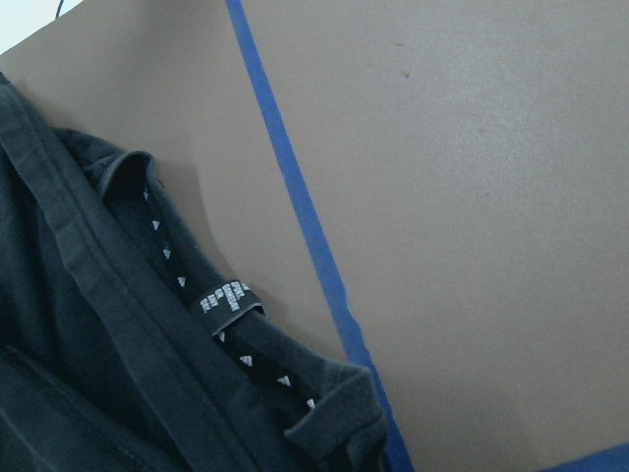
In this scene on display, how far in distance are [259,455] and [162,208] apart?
0.452ft

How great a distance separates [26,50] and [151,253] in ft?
0.826

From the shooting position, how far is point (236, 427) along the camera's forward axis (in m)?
0.187

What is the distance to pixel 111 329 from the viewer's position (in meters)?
0.212

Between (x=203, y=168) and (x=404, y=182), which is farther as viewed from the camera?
(x=203, y=168)

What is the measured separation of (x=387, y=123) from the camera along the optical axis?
227 mm

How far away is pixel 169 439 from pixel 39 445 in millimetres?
59

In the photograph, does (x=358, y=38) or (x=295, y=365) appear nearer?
(x=295, y=365)

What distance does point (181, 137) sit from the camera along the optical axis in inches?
10.81

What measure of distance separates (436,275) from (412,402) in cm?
5.2

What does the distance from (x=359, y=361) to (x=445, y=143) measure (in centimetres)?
10.7

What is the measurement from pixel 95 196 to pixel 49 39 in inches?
7.68

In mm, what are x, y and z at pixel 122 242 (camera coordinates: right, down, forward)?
(-103, 4, 243)

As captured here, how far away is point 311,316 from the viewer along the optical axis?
0.675 feet

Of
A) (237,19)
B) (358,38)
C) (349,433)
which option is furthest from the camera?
(237,19)

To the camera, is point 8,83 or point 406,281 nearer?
point 406,281

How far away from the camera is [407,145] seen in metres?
0.219

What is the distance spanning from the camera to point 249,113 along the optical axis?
26.1 cm

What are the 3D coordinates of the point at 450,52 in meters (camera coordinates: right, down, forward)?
(0.068, -0.092, 0.229)

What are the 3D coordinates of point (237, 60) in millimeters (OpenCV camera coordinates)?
(-48, -107, 280)

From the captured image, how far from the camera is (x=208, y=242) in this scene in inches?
9.50

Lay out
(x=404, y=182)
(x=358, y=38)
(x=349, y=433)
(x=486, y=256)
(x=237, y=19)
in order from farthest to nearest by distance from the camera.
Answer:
1. (x=237, y=19)
2. (x=358, y=38)
3. (x=404, y=182)
4. (x=486, y=256)
5. (x=349, y=433)

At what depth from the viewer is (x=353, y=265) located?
20.7 centimetres
